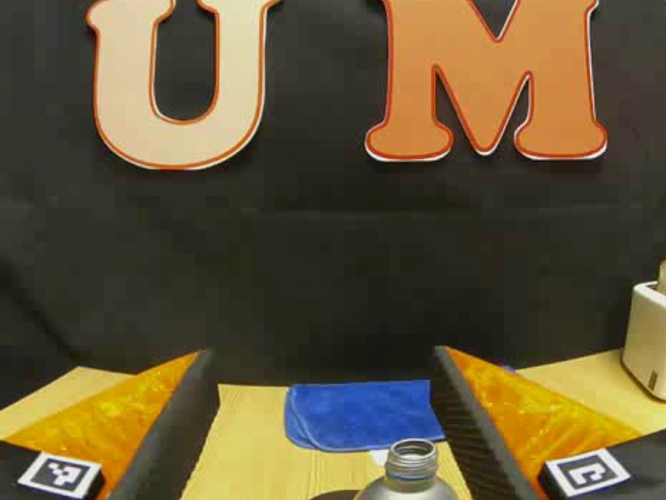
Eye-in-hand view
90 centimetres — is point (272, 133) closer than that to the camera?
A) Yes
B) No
A
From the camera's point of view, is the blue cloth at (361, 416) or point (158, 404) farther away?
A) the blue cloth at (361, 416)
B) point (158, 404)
A
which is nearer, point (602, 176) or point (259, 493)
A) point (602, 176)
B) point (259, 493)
B
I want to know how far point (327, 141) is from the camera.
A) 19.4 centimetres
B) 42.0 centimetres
B
